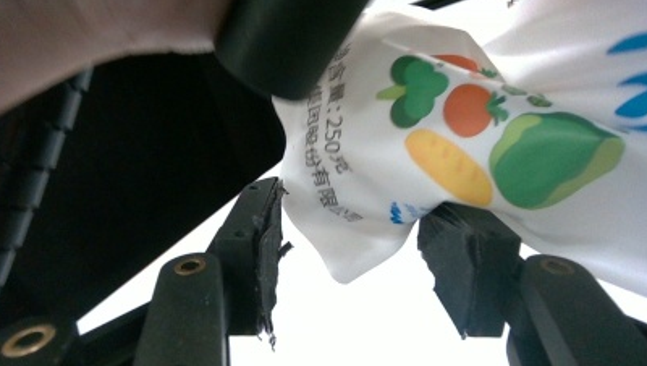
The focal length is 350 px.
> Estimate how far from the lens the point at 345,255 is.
105 mm
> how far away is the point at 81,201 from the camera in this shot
949 mm
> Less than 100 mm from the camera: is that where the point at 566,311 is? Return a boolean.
True
